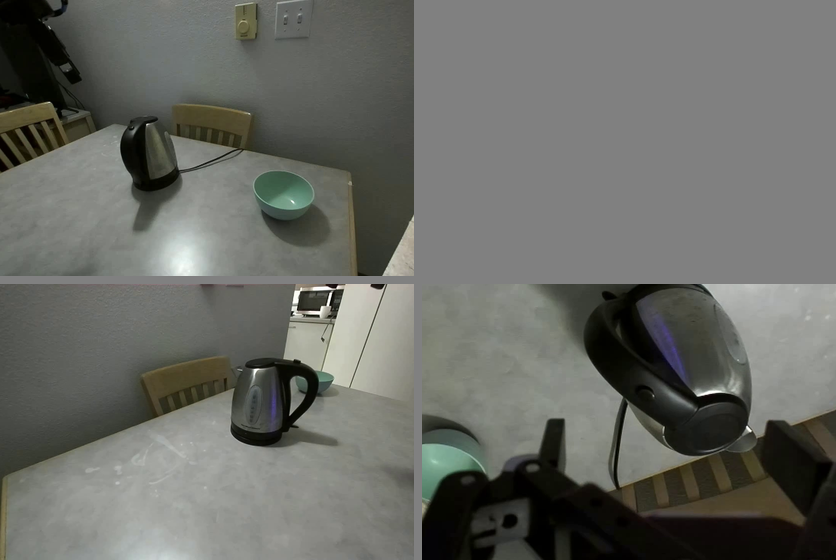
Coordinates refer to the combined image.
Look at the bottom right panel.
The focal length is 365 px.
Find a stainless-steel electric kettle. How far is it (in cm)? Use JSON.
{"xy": [702, 344], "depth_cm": 37.5}
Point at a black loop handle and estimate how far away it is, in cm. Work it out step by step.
Pixel: (623, 367)
Endpoints: (593, 311), (678, 425)
Size in the image = √((678 − 593)² + (425 − 311)²) = 142 px
True size ≈ 14.1 cm
Distance = focal length × true size ÷ size in the image = 365 × 14.1 ÷ 142 = 36.2 cm
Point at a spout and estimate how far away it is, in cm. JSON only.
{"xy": [744, 442], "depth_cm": 41.9}
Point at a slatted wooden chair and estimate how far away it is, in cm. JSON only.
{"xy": [719, 474], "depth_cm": 70.0}
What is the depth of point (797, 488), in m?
0.134
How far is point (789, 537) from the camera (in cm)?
8.8
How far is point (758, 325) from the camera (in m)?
0.541
